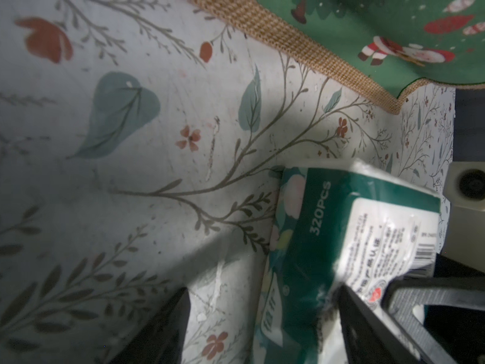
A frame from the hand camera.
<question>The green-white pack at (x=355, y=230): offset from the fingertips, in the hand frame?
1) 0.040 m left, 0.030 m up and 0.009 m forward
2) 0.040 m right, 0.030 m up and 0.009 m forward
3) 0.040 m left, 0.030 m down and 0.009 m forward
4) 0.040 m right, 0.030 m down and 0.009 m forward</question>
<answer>2</answer>
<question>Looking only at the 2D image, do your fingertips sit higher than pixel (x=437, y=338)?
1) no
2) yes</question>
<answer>2</answer>
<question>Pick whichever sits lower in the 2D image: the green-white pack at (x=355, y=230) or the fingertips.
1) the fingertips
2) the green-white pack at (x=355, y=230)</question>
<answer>1</answer>
